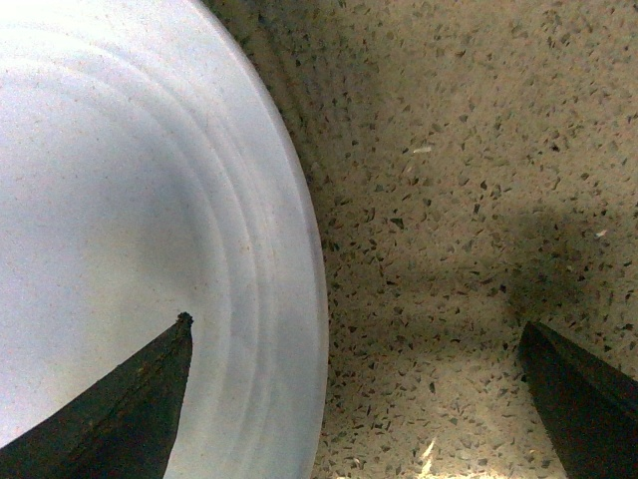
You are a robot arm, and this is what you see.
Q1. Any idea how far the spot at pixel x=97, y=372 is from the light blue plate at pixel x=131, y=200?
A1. 52 millimetres

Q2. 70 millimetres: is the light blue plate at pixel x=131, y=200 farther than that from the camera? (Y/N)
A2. Y

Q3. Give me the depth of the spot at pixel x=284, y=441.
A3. 99 millimetres

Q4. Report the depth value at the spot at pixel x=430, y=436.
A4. 106 millimetres

